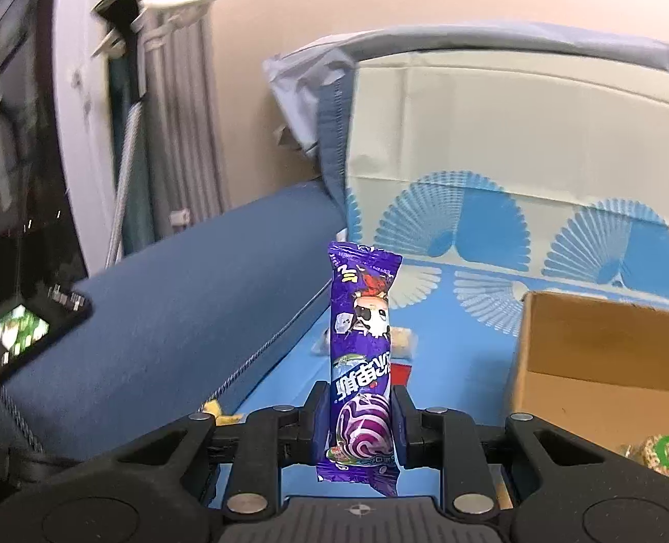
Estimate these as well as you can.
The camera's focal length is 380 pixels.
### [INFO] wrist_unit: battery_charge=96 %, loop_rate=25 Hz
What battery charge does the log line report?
96 %

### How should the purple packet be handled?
Gently, without crushing its contents.

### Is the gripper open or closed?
The gripper is closed on a packet held between its fingers.

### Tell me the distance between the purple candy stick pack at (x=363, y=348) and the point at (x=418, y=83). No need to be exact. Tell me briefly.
Close to 24 inches.

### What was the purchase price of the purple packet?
The photo cannot show that.

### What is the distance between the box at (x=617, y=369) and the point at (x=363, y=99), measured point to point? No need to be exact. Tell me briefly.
23 inches

